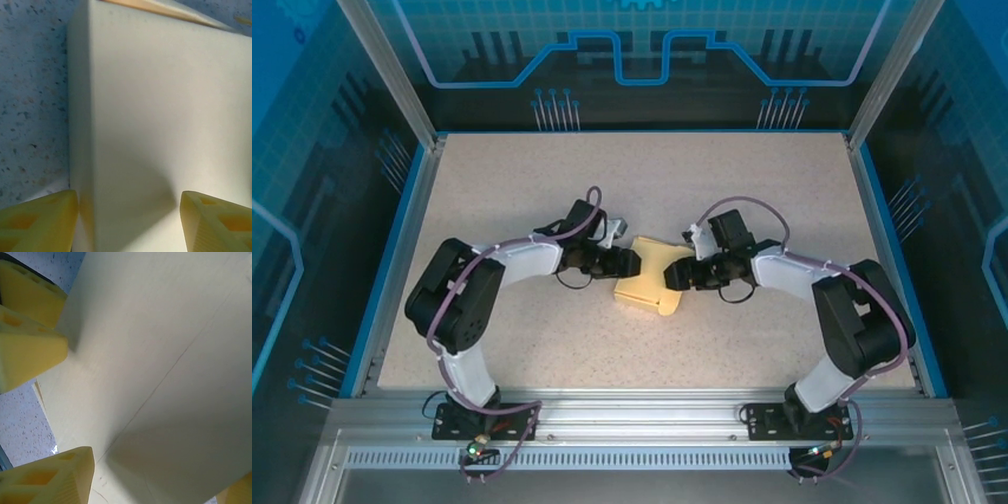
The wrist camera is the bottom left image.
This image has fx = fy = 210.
**What left/right and up/down correction puts the creased card near <189, 372> dead ahead of the jaws? Give it in cm. Tell me briefly.**
1.6 centimeters to the right and 3.8 centimeters up, roughly.

**would 1.9 centimeters of forward travel leave the gripper short of the creased card near <189, 372>
Answer yes or no.**
no

